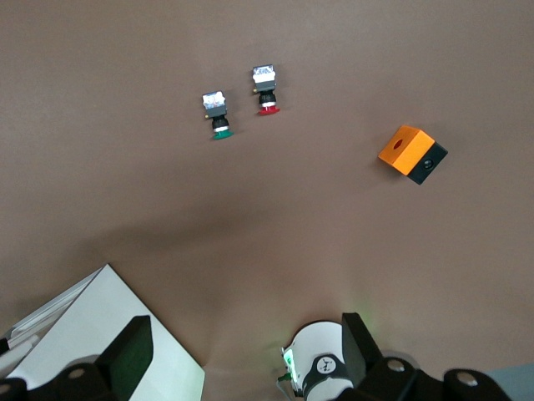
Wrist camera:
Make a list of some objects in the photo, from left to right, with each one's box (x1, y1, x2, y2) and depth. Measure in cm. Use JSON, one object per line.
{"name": "white box", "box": [8, 265, 204, 401], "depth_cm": 52.7}
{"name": "orange and black block", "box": [379, 125, 448, 185], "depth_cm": 53.0}

